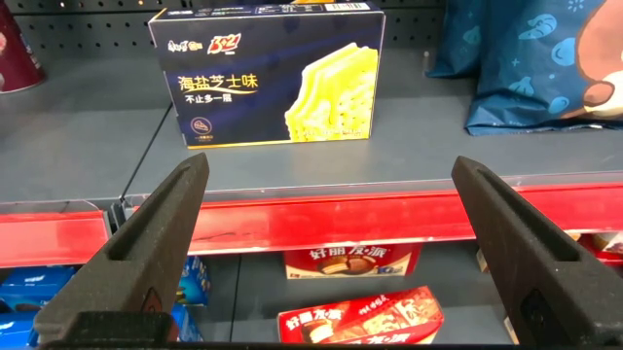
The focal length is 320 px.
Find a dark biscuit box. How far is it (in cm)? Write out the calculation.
Position in the image: (268, 72)
Edge pixels: (166, 79), (377, 68)
Size in pixels = sqrt((377 - 166)^2 + (79 - 68)^2) = 211 px
Physical size ≈ 16.9 cm
Depth = focal length * physical size / size in pixels = 320 * 16.9 / 211 = 25.6 cm
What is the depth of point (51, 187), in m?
0.24
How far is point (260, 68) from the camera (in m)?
0.25
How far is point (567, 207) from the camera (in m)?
0.24
